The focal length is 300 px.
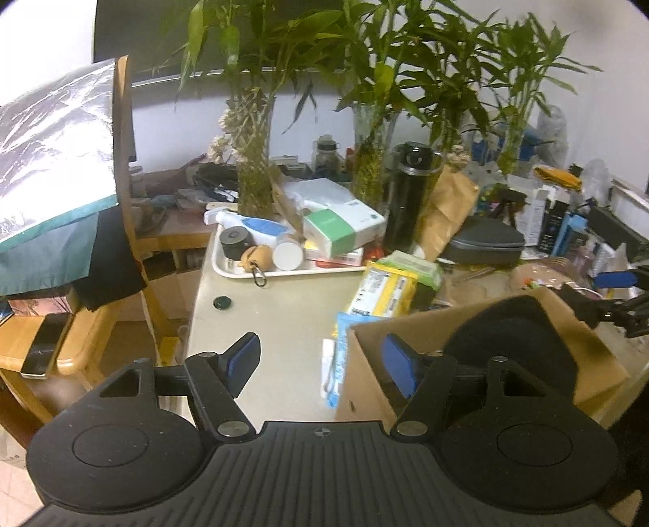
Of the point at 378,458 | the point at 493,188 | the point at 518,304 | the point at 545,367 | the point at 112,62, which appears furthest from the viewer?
the point at 493,188

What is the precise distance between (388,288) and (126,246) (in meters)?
0.56

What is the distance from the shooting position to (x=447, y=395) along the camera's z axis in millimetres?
72

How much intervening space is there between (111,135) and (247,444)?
639mm

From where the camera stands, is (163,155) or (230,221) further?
(163,155)

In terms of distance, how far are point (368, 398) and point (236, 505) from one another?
0.569 feet

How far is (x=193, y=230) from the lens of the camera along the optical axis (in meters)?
0.83

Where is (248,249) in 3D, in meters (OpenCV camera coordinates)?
(-0.135, -0.037, 0.542)

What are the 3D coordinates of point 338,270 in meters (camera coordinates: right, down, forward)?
(0.030, 0.000, 0.551)

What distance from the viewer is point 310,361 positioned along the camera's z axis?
402 mm

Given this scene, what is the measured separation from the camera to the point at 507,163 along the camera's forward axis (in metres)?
0.73

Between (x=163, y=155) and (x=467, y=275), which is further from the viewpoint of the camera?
(x=163, y=155)

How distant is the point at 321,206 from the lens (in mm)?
616

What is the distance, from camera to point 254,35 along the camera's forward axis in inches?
16.43

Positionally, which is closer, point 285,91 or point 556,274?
point 556,274

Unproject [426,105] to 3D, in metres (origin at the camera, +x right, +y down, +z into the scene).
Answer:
(0.264, -0.415, 0.644)

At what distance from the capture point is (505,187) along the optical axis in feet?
2.28

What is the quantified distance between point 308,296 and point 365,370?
1.034 ft

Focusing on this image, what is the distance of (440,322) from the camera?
0.25 meters

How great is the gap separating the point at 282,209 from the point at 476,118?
1.846 ft

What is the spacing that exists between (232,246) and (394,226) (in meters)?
0.32

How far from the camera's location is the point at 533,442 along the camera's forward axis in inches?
1.80

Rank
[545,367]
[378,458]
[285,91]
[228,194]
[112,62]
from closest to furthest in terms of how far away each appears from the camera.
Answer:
[378,458], [545,367], [112,62], [228,194], [285,91]
